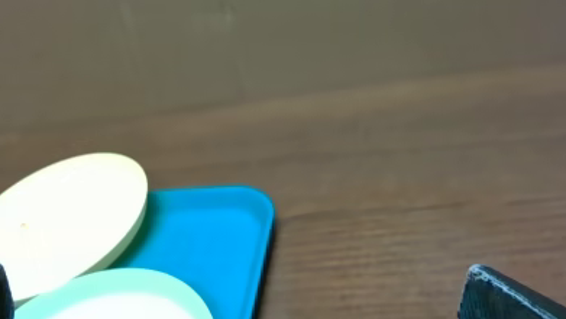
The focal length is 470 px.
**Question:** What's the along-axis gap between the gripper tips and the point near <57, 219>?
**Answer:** Looking down the gripper's axis, the fingertips are behind the point near <57, 219> by 31.2 centimetres.

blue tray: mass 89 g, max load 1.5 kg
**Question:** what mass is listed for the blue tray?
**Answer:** The blue tray's listed mass is 89 g.

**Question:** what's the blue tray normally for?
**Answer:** It's normally used for holding or carrying items together.

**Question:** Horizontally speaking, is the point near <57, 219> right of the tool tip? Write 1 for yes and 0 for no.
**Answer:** 0

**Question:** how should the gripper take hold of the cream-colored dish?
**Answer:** pinch it by the rim

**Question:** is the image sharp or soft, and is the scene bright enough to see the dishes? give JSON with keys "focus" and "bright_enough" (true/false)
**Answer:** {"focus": "soft", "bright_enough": true}

